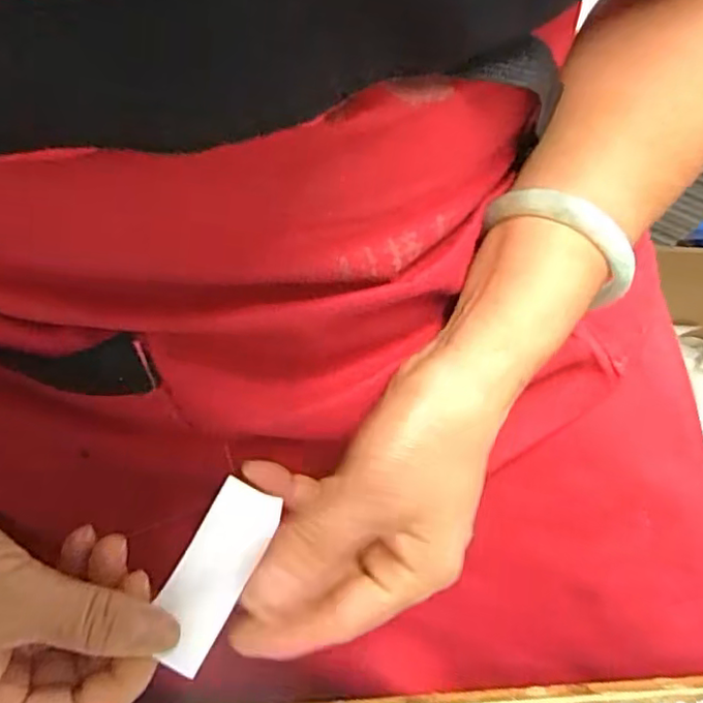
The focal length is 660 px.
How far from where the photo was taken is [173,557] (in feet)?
1.07

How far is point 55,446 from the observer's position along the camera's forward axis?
1.045ft

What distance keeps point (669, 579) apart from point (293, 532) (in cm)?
26.1

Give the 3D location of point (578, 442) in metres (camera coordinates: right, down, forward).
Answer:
(0.121, 0.049, 0.353)

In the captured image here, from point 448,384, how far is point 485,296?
46 mm

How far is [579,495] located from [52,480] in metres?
0.27

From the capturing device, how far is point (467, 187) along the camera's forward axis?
0.28m

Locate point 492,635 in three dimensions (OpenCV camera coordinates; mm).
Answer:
(82, 165, 384)

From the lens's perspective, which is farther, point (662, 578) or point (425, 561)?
point (662, 578)

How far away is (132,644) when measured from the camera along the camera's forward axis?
0.24 m

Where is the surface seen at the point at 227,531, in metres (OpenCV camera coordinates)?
(-0.051, 0.074, 0.271)

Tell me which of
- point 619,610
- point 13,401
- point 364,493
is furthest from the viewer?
point 619,610

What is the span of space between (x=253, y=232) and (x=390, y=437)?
0.09 metres

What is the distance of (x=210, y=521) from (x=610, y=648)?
0.809ft

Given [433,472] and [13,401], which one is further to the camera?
[13,401]

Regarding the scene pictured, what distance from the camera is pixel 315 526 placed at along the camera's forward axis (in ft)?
0.76

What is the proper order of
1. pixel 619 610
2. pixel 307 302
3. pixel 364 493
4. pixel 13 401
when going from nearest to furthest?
pixel 364 493
pixel 307 302
pixel 13 401
pixel 619 610

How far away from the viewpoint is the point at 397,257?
0.872ft

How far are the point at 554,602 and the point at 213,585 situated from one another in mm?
207

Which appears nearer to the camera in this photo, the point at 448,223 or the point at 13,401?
the point at 448,223

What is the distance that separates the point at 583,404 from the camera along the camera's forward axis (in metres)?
0.35

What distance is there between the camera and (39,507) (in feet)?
1.03

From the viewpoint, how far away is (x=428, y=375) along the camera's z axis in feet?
0.82
